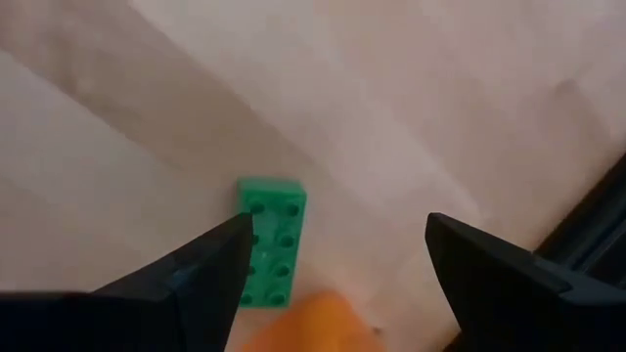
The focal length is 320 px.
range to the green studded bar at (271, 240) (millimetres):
151
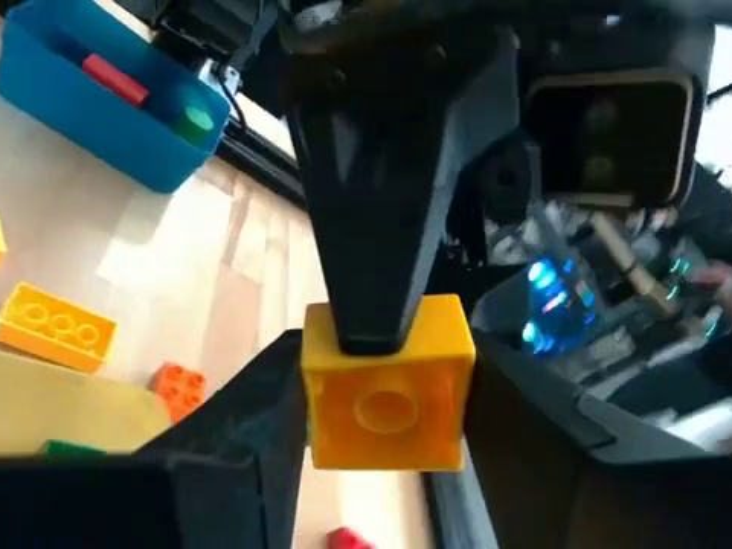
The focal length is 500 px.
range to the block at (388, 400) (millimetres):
93
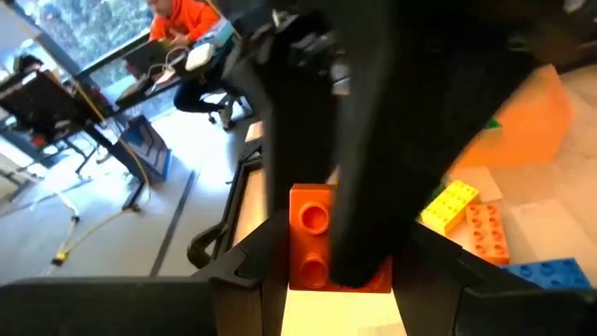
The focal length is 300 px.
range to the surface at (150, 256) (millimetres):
2015
